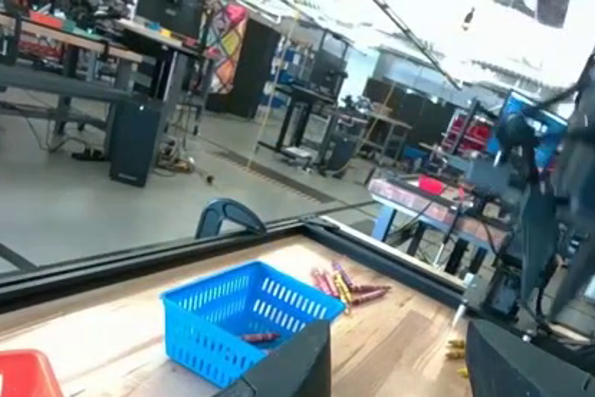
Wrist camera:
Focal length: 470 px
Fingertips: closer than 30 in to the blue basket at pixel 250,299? Yep.
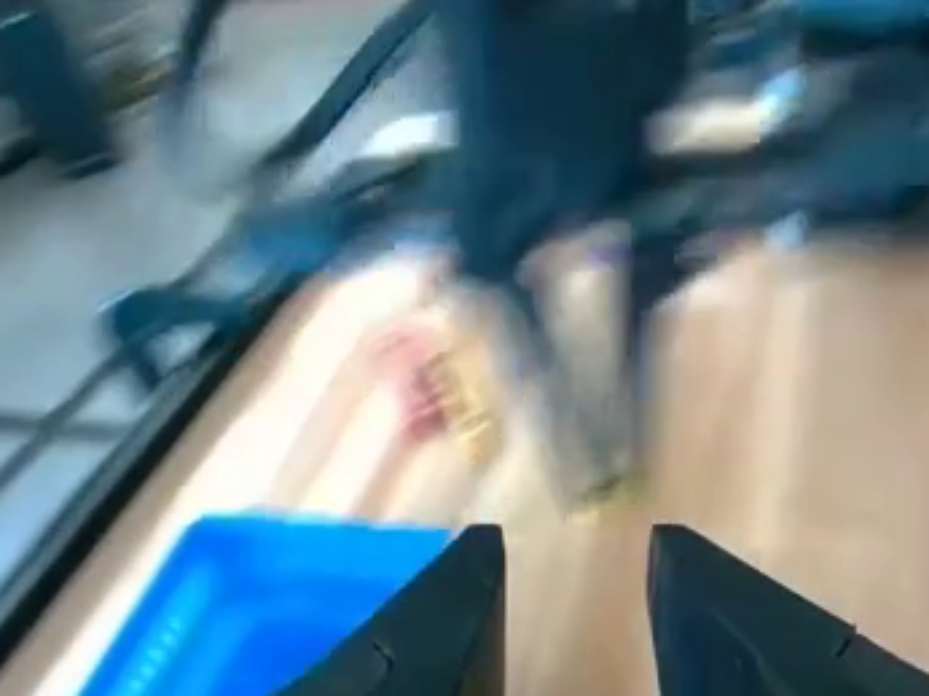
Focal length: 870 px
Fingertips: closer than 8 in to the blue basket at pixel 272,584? Nope.
